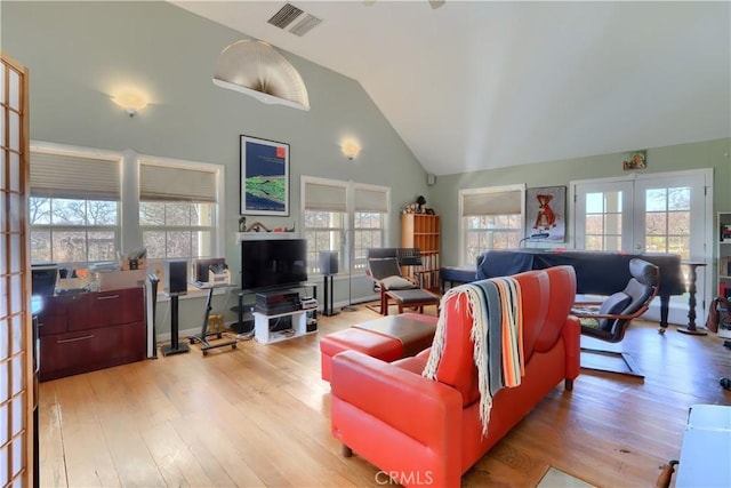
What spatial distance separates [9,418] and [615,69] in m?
5.52

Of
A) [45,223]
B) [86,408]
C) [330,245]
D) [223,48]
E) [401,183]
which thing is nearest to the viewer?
[86,408]

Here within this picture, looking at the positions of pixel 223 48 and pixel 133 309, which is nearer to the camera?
pixel 133 309

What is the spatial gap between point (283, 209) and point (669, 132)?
16.9 feet

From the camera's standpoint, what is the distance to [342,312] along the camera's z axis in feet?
17.3

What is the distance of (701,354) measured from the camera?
345cm

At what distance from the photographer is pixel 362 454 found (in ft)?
5.74

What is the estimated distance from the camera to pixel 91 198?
11.4ft

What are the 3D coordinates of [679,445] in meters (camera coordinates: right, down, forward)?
(1.80, 1.16, 2.01)

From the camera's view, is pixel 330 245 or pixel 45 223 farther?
pixel 330 245

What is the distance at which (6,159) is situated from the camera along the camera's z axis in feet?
3.30

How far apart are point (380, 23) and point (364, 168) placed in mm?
2252

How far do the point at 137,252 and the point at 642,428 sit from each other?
170 inches

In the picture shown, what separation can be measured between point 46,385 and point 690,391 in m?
5.04

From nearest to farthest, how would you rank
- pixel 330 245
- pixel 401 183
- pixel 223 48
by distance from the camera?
pixel 223 48, pixel 330 245, pixel 401 183

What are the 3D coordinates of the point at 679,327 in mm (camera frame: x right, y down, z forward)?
(3936, 1047, 4391)

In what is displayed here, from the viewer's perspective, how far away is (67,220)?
3369 millimetres

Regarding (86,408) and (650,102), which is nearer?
(86,408)

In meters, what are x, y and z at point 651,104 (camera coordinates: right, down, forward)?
(3.49, -1.70, 4.27)

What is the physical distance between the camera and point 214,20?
4035mm

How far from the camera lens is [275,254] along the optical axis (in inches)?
172

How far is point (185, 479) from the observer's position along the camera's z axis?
1.76 meters

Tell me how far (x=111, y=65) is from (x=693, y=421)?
486 centimetres
